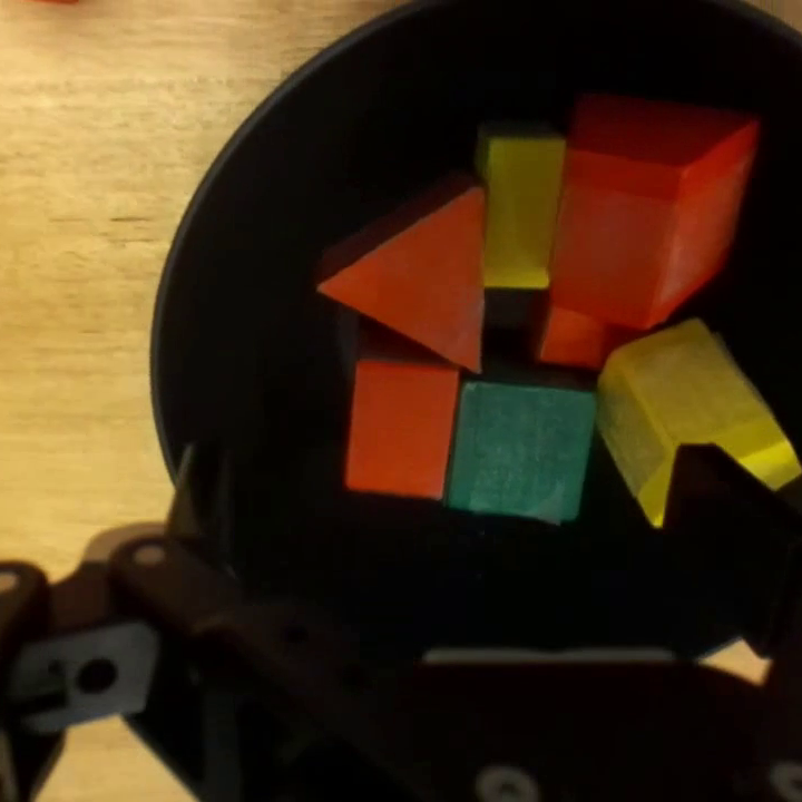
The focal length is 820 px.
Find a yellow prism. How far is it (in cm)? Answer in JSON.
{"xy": [680, 399], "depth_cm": 20.4}
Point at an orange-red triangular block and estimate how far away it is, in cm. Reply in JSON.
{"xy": [402, 271], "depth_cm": 19.6}
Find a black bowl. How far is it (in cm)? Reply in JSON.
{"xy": [432, 575], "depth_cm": 24.4}
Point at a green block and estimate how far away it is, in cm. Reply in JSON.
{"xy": [521, 424], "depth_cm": 22.5}
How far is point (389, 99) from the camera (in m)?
0.195
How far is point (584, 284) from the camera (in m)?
0.191
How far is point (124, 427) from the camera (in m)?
0.268
